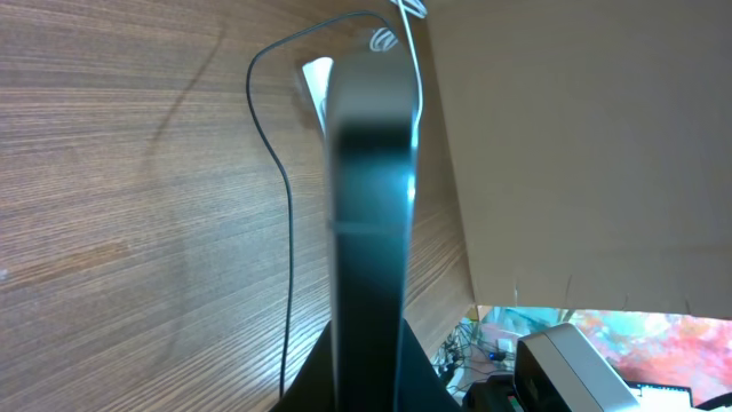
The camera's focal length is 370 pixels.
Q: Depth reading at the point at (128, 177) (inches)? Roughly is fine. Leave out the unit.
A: 14
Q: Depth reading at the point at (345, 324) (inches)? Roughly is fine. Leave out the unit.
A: 2
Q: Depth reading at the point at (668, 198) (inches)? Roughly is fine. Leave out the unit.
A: 28
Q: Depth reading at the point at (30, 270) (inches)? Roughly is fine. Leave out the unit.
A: 12
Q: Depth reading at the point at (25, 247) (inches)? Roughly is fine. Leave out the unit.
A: 12
